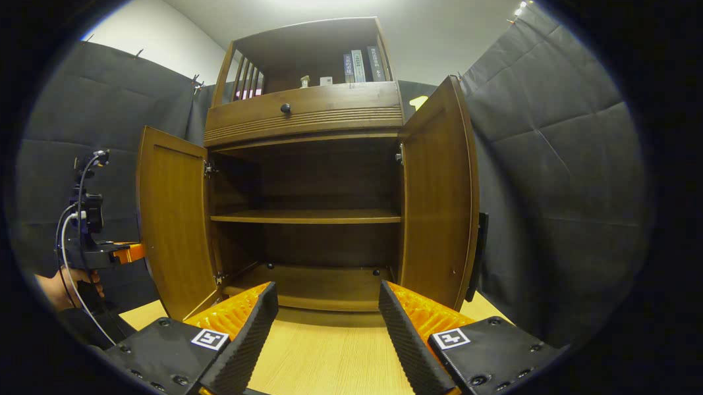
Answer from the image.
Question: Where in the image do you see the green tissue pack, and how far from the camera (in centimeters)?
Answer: Not in this picture

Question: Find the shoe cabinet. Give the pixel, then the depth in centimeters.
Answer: 308,218, 49 centimetres

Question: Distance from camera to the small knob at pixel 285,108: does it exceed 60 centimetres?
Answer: Nope

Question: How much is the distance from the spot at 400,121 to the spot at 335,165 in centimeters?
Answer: 39

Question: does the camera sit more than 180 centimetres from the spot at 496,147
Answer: Nope

